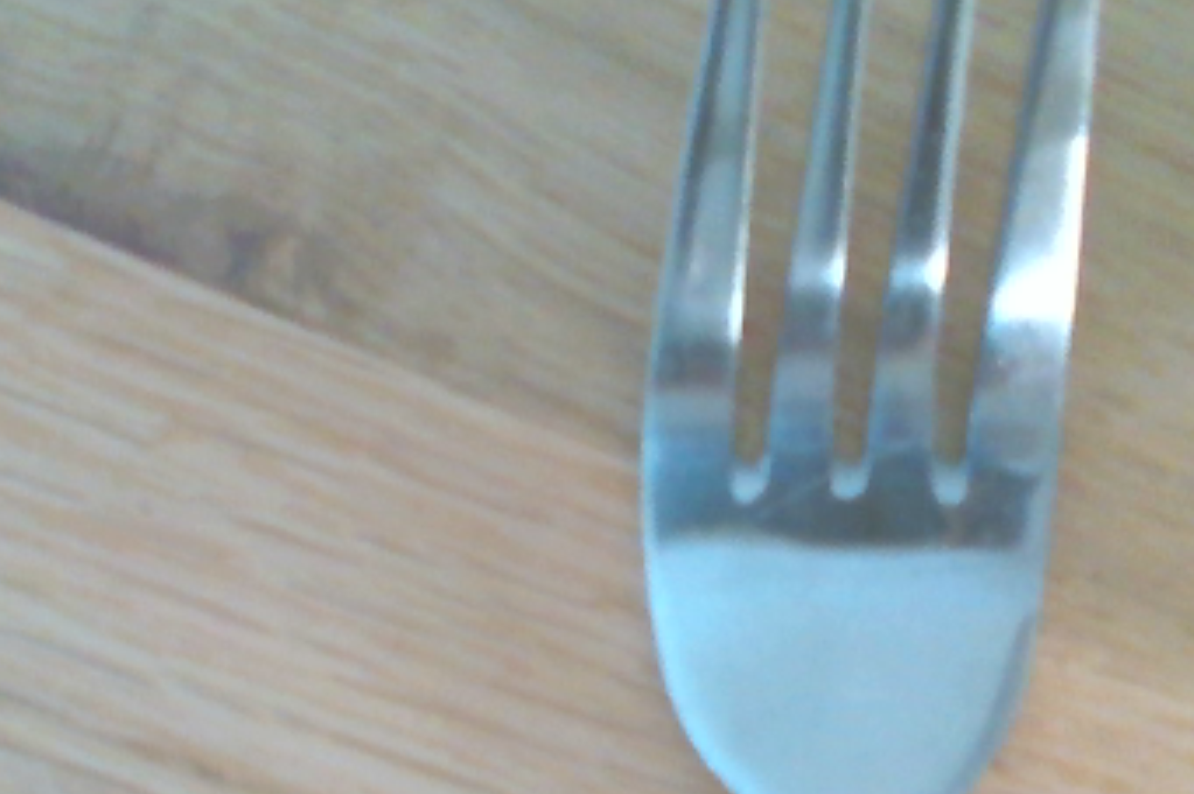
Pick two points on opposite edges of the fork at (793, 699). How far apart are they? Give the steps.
Real span ≈ 2.2 cm
Endpoints: (666, 687), (1011, 721)
Span in the image = √((1011 − 666)² + (721 − 687)²) = 347 px
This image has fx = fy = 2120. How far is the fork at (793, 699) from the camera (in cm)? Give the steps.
Distance from the camera = focal length × real span ÷ span in the image = 2120 × 2.2 ÷ 347 = 13.4 cm
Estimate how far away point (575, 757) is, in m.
0.141
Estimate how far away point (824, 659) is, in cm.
13.8
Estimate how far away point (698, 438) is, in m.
0.140
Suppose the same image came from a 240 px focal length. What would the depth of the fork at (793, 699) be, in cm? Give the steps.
Distance from the camera = focal length × real span ÷ span in the image = 240 × 2.2 ÷ 347 = 1.5 cm
